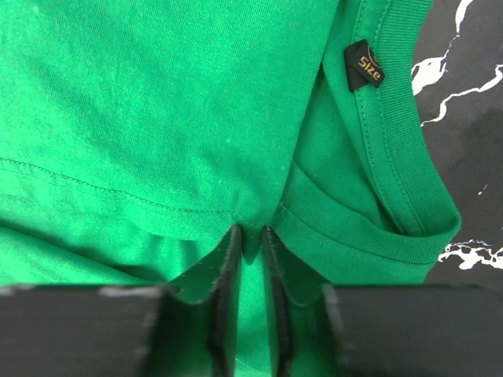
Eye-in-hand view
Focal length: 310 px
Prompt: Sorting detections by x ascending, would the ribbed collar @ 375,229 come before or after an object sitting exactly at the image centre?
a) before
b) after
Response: b

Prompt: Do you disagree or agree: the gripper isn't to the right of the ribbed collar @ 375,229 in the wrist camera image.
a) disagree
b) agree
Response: b

